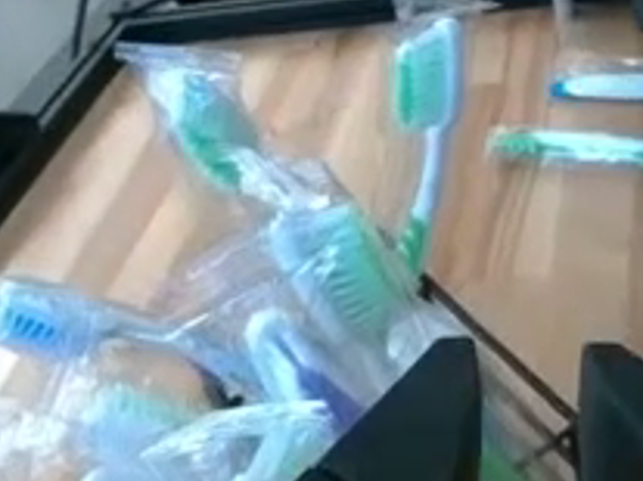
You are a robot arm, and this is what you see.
(1) How far from the camera would you say the spot at pixel (91,200) is, in millimeters? Reply in plain English.
Solution: 618 millimetres, roughly.
(2) If you measured straight from the spot at pixel (265,426) to the spot at pixel (386,467) with a ruler, what would you get, in millimeters? Reply in plain English.
Solution: I get 70 millimetres.
(3) Which has the lower depth value, the spot at pixel (386,467) or the spot at pixel (442,48)? Reply in plain English.
Solution: The spot at pixel (386,467) sits closer.
(4) What's the depth to the spot at pixel (265,426), in millimeters? Reply in plain English.
Solution: Maybe 144 millimetres.
(5) I need the actual distance from the spot at pixel (135,116) to the spot at pixel (455,178), not the on-screen one. In millimeters, please. Reply in plain English.
Solution: Best guess: 254 millimetres.
(6) Of the spot at pixel (455,178) and the spot at pixel (135,116), which has the smaller depth? Reply in plain English.
Solution: Closer: the spot at pixel (455,178)
(7) How far back from the lens is the spot at pixel (358,38), in millimeters? Reply in plain English.
Solution: It's 699 millimetres away.
(8) Give an estimate of the distance between the spot at pixel (358,38) and the spot at pixel (442,48). In millimeters, please. Reply in plain English.
Solution: About 452 millimetres, straight-line.
